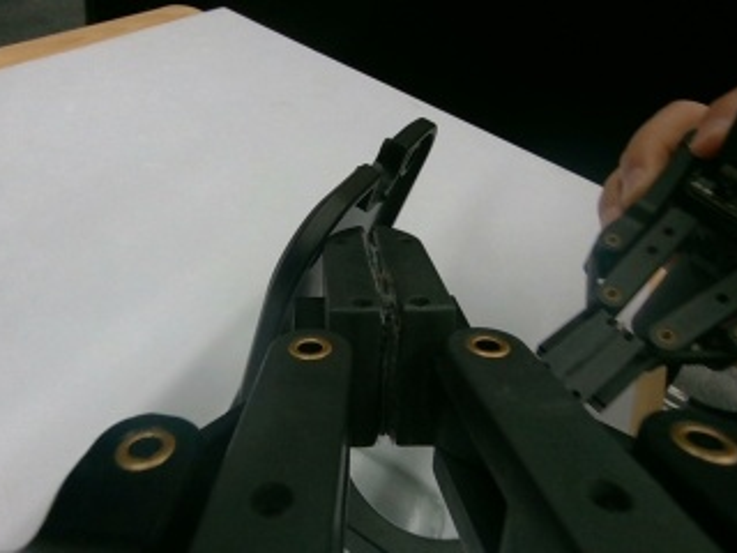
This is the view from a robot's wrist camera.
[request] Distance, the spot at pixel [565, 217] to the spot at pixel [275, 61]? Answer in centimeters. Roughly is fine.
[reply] Close to 32 cm.
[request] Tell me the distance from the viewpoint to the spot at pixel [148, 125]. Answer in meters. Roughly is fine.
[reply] Depth: 0.37 m.
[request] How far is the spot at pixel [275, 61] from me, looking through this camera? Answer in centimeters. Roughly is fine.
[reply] The camera is 51 cm from the spot at pixel [275, 61].
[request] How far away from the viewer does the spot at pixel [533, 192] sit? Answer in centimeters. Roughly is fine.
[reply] 46 cm, roughly.
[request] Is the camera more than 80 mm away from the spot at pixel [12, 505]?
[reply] yes
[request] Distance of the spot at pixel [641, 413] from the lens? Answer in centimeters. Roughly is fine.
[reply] The spot at pixel [641, 413] sits about 32 cm away.
